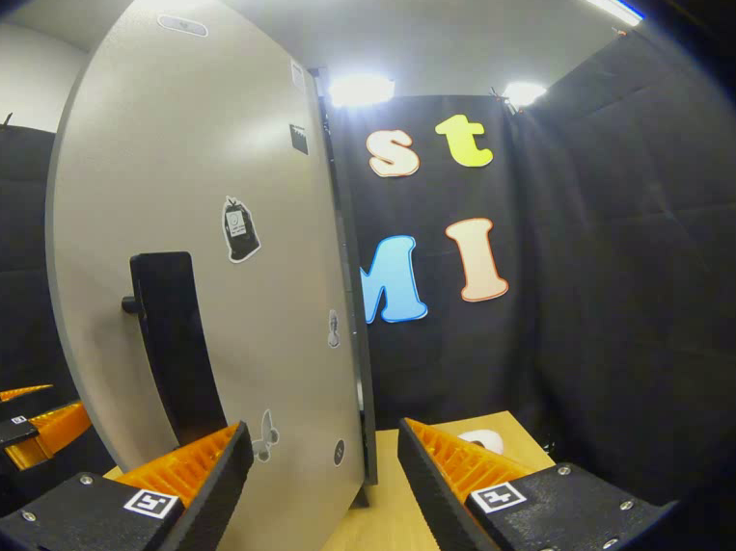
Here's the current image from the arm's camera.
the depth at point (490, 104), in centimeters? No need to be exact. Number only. 106
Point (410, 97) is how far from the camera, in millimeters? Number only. 1058
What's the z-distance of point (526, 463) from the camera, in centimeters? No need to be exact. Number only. 52
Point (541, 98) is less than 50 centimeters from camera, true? No.
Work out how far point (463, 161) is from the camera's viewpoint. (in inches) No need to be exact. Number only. 40
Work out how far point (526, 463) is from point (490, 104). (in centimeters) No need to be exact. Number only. 142
